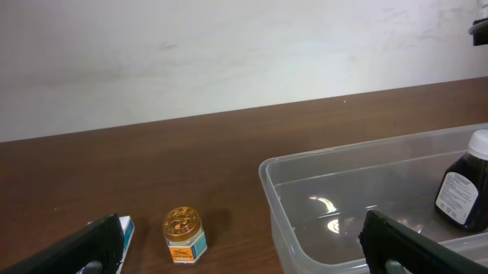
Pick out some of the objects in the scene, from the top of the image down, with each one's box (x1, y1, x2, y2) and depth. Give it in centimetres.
1. clear plastic bin: [259, 124, 488, 274], 29.5 cm
2. dark bottle with white cap: [435, 129, 488, 232], 26.8 cm
3. small jar with gold lid: [162, 207, 207, 263], 24.7 cm

